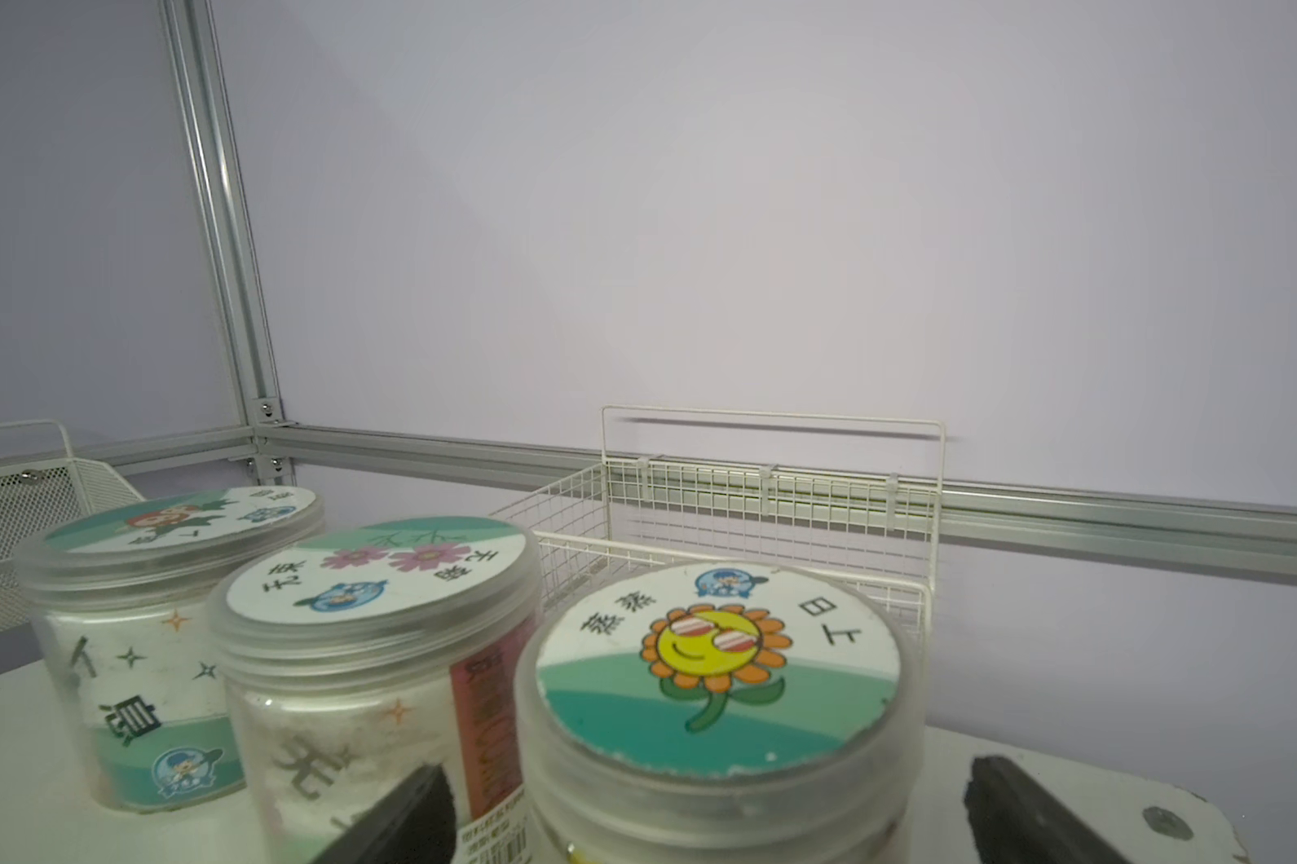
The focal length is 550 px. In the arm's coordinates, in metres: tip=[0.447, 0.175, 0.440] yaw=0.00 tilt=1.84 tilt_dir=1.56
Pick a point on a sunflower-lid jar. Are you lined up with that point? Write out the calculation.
Sunflower-lid jar: at (717, 677)
Spot straight below the gripper: (710, 790)
Gap right in the image ≈ 0.002 m
Gap up in the image ≈ 0.010 m
Image right, in the arm's axes = (cos(yaw), sin(yaw)) = (cos(0.00), sin(0.00)) = (1.000, 0.000)
Image up, in the arm's axes = (-sin(yaw), cos(yaw)) = (0.000, 1.000)
Move = gap right · image right + gap up · image up = 0.002 · (1.000, 0.000) + 0.010 · (0.000, 1.000) = (0.002, 0.010) m
Target = tip + move = (0.447, 0.175) + (0.002, 0.010) = (0.449, 0.185) m
Distance to move = √(0.002² + 0.010²) = 0.010 m
Lined up (within 0.02 m)? 0.010 < 0.02, so yes
